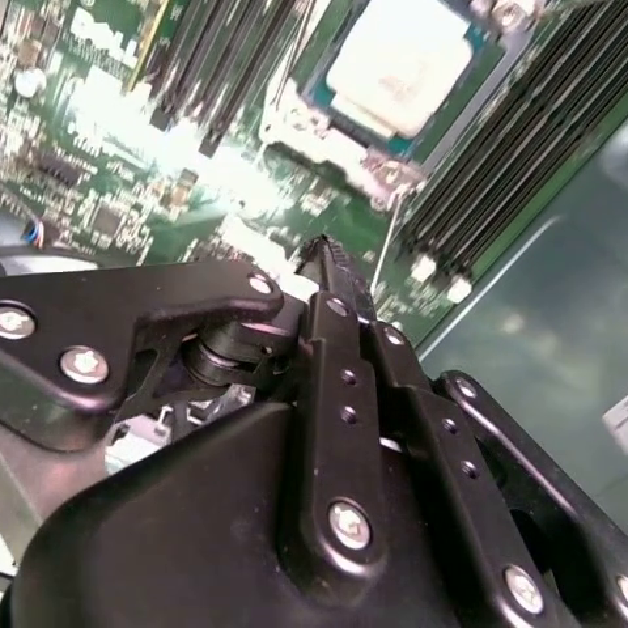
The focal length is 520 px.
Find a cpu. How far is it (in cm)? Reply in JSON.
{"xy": [404, 67], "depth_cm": 19.4}
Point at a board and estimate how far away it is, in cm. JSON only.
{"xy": [221, 196], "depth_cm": 23.2}
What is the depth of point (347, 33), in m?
0.190
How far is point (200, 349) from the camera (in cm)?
11.3
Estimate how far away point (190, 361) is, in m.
0.114
